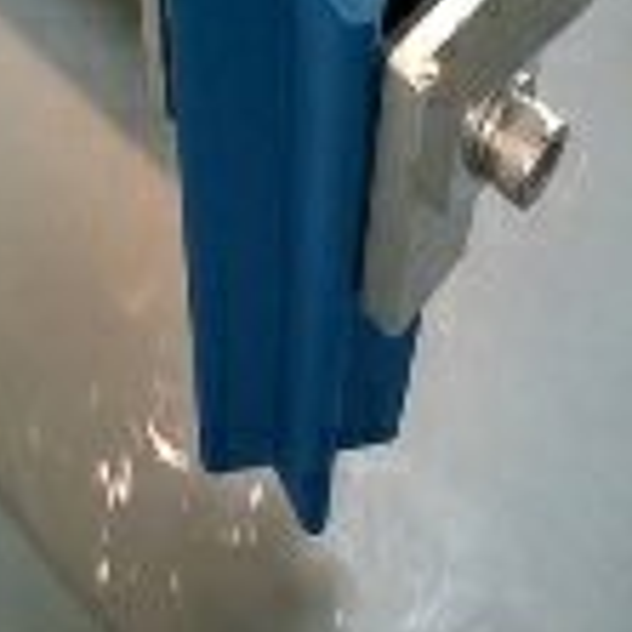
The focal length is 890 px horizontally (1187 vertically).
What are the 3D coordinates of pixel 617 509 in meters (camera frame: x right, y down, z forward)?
(0.079, 0.038, 0.237)

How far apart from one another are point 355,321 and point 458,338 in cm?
10.9

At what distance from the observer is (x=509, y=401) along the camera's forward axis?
0.814 ft

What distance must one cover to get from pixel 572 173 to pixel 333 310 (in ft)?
0.584

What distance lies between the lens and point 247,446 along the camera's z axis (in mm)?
170

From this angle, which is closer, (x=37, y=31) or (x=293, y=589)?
(x=293, y=589)

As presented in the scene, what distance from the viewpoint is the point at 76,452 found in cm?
22.7

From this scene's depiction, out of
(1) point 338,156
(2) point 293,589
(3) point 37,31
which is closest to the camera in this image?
(1) point 338,156

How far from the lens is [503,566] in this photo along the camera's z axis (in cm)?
22.7

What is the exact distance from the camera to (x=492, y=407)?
24.7 centimetres

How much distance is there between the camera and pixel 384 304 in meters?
0.128

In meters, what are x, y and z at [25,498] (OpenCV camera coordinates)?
(-0.074, 0.035, 0.220)

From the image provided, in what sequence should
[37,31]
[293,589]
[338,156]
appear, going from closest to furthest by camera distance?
[338,156] → [293,589] → [37,31]

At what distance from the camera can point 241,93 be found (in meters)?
0.120

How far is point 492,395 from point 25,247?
137mm

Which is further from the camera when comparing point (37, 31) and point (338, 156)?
point (37, 31)

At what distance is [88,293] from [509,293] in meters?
0.122

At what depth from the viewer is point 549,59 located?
31.1 centimetres

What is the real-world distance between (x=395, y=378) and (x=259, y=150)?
5.8 cm

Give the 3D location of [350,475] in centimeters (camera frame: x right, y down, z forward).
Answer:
(0.9, 3.1, 23.3)

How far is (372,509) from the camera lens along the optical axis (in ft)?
0.753

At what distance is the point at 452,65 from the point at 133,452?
148mm
